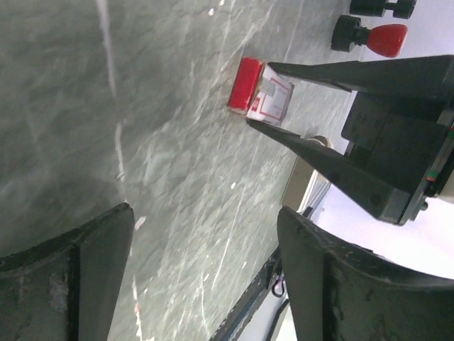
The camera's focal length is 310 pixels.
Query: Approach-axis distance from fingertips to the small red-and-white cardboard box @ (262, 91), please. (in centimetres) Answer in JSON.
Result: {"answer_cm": 10}
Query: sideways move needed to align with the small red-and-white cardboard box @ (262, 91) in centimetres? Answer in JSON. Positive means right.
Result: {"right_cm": 4}
